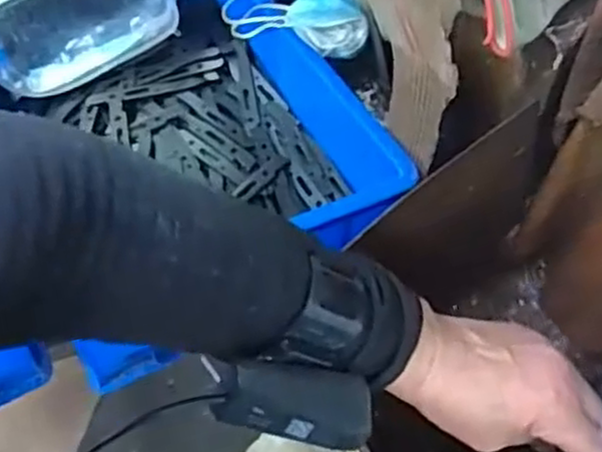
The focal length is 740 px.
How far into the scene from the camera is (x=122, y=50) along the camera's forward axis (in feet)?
2.536

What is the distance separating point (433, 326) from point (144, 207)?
0.610 ft

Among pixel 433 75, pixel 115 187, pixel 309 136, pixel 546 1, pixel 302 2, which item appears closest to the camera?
pixel 115 187

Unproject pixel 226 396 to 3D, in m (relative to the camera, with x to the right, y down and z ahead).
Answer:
(-0.033, 0.076, 0.330)

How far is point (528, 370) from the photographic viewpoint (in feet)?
1.307

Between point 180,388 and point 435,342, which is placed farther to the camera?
point 180,388

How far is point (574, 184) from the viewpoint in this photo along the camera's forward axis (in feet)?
1.677

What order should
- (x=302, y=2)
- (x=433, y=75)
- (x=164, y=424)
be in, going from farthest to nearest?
(x=164, y=424) → (x=302, y=2) → (x=433, y=75)

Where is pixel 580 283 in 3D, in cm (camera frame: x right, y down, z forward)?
(21.3, 4.3, 56.5)

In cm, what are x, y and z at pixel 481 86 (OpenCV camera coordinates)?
(13.9, -10.8, 57.4)

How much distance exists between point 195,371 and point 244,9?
792 mm

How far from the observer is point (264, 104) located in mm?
737

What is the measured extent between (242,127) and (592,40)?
0.349m

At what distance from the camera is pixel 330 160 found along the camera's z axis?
700mm

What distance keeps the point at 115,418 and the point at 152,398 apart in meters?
0.070

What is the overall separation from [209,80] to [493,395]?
0.480 metres

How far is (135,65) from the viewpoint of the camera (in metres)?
0.775

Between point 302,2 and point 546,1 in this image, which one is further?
point 302,2

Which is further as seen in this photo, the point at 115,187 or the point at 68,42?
the point at 68,42

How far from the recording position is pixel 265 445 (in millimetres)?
504

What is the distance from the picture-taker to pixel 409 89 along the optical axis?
0.562 m

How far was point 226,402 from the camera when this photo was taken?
1.084 ft

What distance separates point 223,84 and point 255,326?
1.534ft
